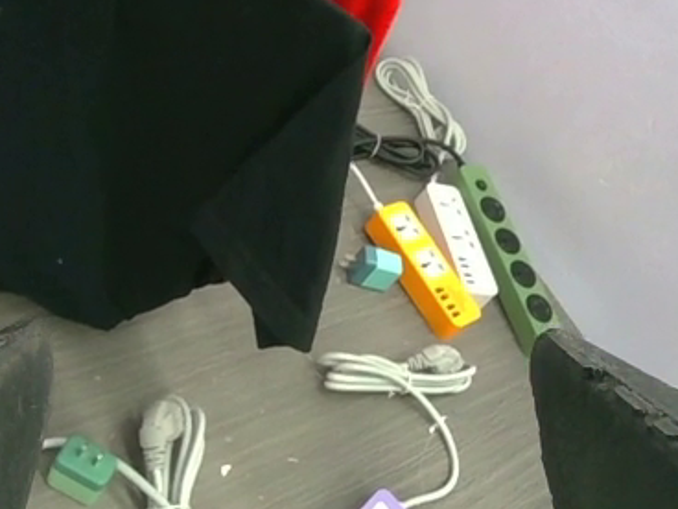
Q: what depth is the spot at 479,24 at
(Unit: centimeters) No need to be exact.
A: That's 104 cm.
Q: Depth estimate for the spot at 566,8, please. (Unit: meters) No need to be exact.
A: That's 0.95 m.
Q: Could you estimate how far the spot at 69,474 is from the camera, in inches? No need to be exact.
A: The spot at 69,474 sits about 22 in away.
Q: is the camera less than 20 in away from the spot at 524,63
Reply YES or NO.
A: NO.
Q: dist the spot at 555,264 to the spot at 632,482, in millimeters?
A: Best guess: 964 mm.
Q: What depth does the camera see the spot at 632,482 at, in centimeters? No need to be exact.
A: Roughly 10 cm from the viewpoint.
